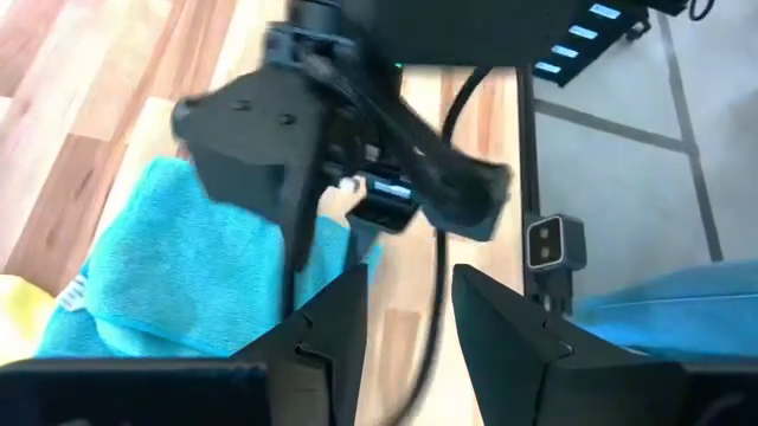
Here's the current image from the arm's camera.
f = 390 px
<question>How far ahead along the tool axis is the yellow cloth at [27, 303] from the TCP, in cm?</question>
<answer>Roughly 11.2cm ahead of the tips.</answer>
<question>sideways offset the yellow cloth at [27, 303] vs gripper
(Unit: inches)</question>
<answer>Around 9.3in left.</answer>
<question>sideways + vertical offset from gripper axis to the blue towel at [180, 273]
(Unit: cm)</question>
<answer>Shift 15.7cm left and 7.9cm down.</answer>
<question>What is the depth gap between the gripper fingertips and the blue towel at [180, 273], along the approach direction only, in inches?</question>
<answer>Estimated 5.9in.</answer>
